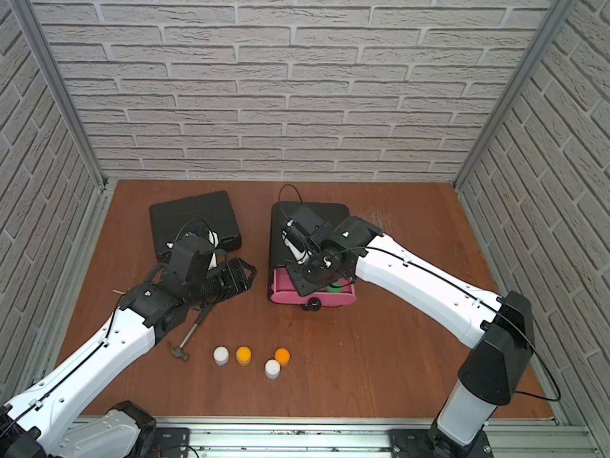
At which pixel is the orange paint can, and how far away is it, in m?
(282, 355), 0.844 m
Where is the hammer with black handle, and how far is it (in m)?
(179, 352), 0.872 m
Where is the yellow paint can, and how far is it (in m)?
(243, 356), 0.852 m
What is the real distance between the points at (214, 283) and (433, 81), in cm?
79.0
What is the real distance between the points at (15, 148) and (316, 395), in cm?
86.2
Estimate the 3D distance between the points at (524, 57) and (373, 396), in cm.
89.2
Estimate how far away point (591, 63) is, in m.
0.77
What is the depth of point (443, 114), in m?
1.07
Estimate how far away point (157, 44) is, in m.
0.92
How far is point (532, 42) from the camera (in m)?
0.90
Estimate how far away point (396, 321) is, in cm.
92.9
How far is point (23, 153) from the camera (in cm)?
86.3
